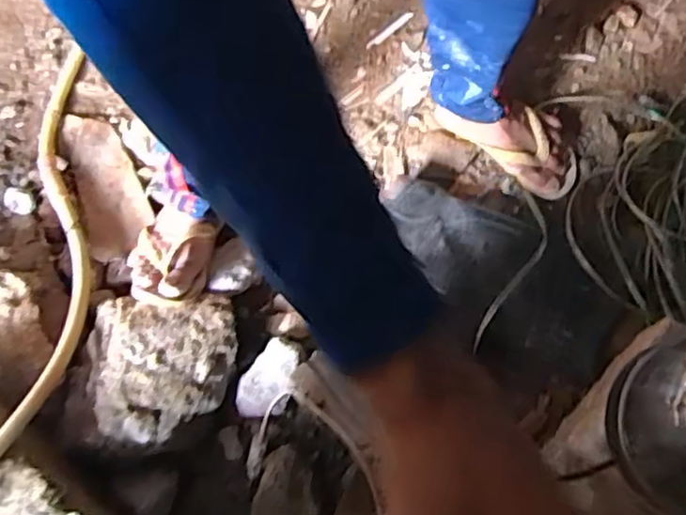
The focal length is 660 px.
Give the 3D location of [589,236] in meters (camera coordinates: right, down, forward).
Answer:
(0.356, -0.030, 0.931)

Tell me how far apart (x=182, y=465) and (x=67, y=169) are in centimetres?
50.9

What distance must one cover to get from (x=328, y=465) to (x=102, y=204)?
539 mm

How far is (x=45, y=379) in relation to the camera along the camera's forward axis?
869 mm

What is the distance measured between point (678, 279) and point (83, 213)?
34.93 inches

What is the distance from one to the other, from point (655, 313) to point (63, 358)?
796 mm

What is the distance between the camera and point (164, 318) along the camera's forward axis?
0.90 meters

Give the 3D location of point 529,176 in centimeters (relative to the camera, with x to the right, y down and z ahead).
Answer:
(27.6, -12.0, 95.5)

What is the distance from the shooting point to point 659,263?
2.934 ft

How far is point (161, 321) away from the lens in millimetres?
901

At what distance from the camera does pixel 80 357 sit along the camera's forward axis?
38.08 inches

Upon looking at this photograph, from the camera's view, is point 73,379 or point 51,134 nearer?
point 73,379

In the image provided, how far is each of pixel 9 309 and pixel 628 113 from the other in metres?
0.95

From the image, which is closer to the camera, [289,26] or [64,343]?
[289,26]

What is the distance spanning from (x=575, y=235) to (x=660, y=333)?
34.6cm

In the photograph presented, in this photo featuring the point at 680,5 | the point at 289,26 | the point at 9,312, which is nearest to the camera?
the point at 289,26

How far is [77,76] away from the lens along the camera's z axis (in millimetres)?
1134

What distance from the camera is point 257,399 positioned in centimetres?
91.7

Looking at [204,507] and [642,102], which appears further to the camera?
[642,102]

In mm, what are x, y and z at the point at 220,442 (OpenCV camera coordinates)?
(-172, 260, 942)

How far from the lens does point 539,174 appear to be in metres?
0.95

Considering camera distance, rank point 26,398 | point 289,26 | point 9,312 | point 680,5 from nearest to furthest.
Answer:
point 289,26, point 26,398, point 9,312, point 680,5

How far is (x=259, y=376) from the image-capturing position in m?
0.93
